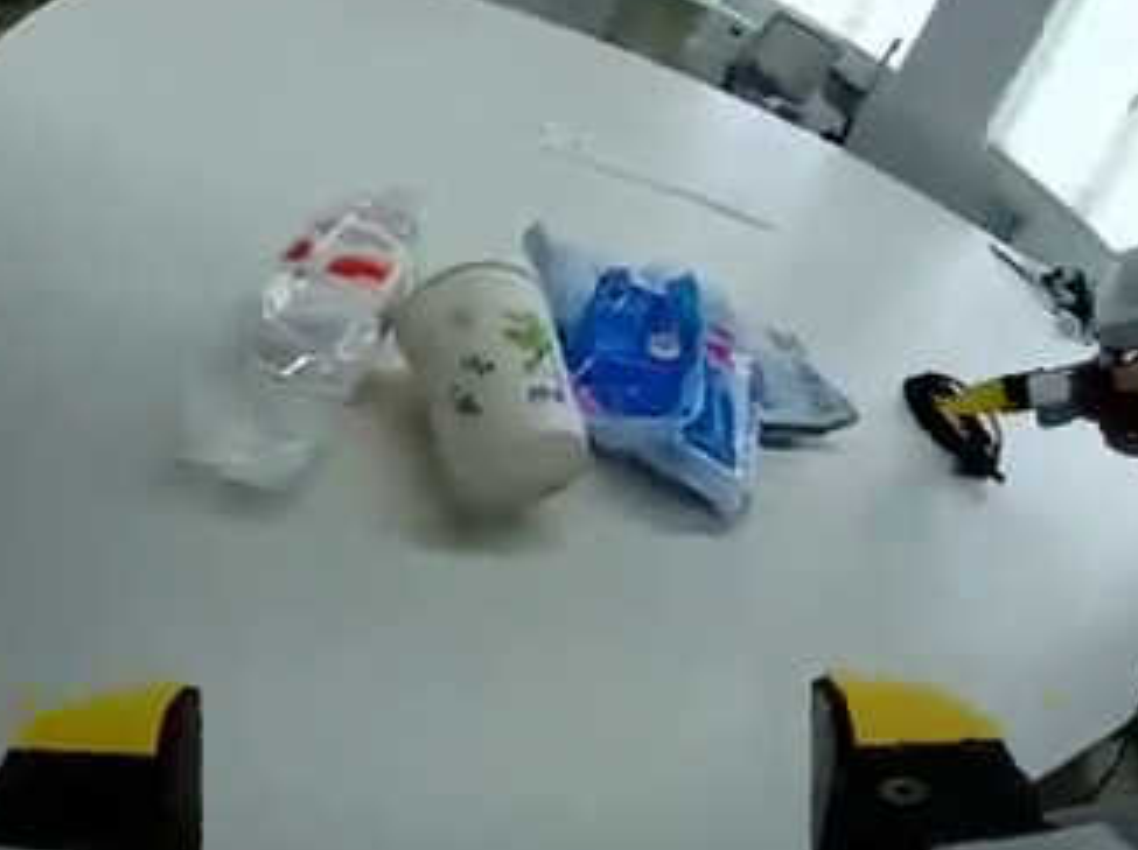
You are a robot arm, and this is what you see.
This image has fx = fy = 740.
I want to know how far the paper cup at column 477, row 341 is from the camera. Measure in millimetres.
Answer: around 280 millimetres
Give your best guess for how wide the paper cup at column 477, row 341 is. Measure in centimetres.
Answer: around 5.3 centimetres
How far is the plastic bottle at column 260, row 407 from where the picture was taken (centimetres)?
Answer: around 26.2 centimetres
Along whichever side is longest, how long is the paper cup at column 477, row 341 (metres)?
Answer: around 0.095 metres
